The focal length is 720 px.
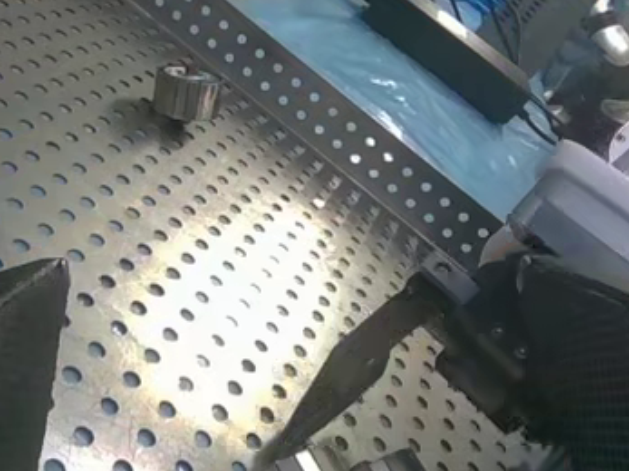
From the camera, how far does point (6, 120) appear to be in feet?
0.887

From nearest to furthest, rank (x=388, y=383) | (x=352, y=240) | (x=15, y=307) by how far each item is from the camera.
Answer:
(x=15, y=307), (x=388, y=383), (x=352, y=240)

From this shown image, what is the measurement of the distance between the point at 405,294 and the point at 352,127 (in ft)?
0.715

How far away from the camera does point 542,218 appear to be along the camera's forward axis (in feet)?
0.743

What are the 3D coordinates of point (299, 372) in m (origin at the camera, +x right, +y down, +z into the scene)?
(-0.007, 0.053, 0.279)

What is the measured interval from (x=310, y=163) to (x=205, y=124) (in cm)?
7.7

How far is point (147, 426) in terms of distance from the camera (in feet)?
0.691

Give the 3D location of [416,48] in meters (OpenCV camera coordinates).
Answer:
(0.110, -0.211, 0.810)

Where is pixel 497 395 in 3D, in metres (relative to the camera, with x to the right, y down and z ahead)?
(0.054, 0.048, 0.223)

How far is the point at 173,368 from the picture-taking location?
0.770ft

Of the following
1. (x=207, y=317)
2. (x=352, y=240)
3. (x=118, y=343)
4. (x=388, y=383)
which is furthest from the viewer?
(x=352, y=240)

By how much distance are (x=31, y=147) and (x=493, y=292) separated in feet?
0.588

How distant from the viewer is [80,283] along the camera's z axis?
23.4cm

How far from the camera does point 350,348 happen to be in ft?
0.800

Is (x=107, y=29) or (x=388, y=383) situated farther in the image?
(x=107, y=29)

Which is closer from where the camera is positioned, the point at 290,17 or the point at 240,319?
the point at 240,319

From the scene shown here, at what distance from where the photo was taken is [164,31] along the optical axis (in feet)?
1.452

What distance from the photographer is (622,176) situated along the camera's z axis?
21.5 centimetres

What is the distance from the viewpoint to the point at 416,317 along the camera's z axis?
0.242 meters

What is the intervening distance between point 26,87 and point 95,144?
0.040 metres

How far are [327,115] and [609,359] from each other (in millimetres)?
369

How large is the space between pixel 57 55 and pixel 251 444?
8.39 inches

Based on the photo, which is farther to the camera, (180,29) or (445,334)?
(180,29)
